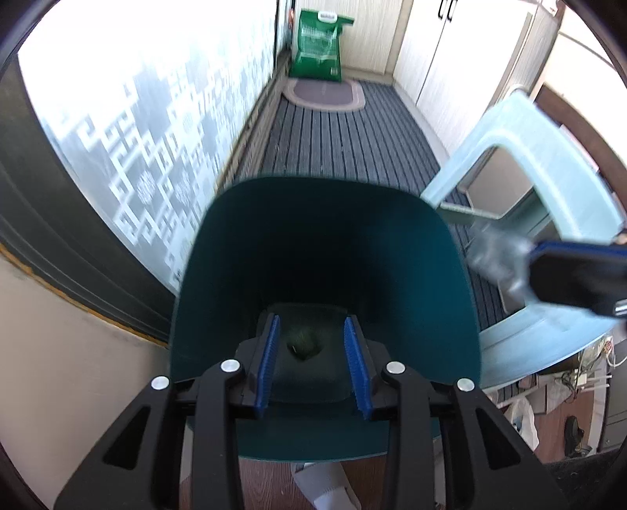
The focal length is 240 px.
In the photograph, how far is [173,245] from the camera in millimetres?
246

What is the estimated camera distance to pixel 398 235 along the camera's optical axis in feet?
0.839

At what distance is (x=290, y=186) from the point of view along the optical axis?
216 millimetres

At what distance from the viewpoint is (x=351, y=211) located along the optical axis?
0.245m

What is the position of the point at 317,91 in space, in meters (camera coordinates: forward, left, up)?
(0.903, -0.027, 0.761)

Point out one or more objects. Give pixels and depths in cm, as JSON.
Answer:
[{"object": "small dark scrap", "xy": [303, 345], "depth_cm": 38.9}]

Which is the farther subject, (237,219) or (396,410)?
(237,219)

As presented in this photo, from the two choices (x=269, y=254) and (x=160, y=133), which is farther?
(x=269, y=254)

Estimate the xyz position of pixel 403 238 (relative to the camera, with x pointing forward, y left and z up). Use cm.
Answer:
(25.2, -10.1, 2.4)

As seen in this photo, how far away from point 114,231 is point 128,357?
0.094 meters

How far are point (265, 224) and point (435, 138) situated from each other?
80.4cm

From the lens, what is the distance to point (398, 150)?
0.733 meters

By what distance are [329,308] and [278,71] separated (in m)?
0.941

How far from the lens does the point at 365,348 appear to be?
90 mm

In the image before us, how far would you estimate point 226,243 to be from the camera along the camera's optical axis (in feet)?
0.722

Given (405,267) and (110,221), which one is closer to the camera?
(110,221)

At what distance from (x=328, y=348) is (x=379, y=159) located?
0.581 metres

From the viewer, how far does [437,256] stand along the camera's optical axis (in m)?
0.215
